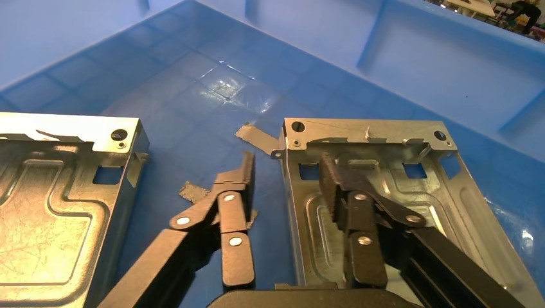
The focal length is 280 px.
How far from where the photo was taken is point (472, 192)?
0.16 metres

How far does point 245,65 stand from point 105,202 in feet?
0.56

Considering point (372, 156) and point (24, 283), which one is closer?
point (24, 283)

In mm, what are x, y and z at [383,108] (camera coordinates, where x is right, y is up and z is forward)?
(99, 45, 255)

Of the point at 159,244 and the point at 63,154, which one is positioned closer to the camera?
the point at 159,244

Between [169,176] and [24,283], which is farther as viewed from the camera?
[169,176]

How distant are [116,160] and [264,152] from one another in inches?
3.86

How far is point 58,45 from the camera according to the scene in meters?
0.23

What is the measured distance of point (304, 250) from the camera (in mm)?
144

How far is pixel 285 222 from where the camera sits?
181 mm

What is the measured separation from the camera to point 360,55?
0.26 meters

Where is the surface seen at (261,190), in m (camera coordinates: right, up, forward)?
(-0.009, -0.023, 0.194)

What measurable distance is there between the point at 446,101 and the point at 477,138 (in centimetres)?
4.1

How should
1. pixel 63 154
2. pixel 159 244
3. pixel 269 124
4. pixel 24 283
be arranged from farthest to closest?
pixel 269 124
pixel 63 154
pixel 24 283
pixel 159 244

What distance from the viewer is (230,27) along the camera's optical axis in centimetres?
29.5

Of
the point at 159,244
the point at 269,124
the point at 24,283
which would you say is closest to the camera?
the point at 159,244

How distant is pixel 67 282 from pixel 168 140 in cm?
10.5

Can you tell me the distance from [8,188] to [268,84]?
19.4cm

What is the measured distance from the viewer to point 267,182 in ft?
0.65

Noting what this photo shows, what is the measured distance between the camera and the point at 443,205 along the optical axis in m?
0.16

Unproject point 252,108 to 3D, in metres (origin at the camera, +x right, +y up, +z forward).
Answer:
(-0.018, 0.041, 0.235)

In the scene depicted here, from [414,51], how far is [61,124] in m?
0.26

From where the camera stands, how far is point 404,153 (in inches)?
7.56
